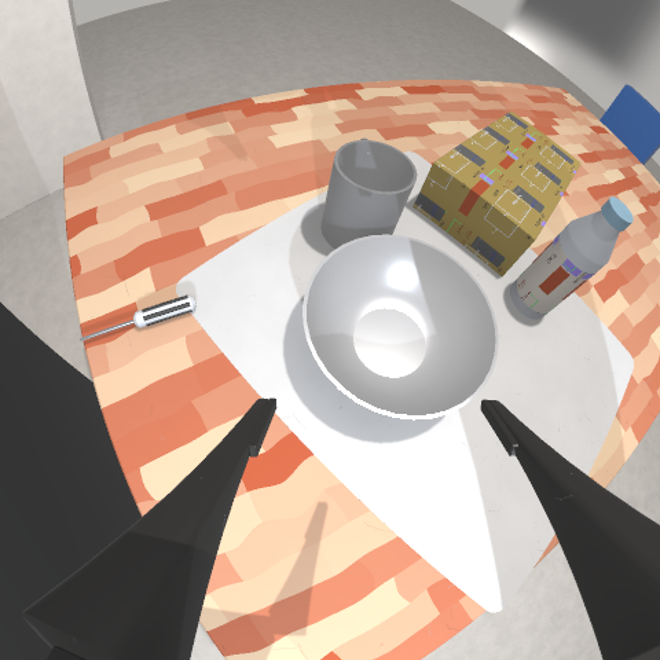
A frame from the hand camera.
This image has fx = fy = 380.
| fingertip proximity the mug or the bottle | mug |
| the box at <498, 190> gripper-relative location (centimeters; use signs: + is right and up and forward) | [+15, +11, +28] |
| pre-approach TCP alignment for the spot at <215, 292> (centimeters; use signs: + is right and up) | [-14, +1] |
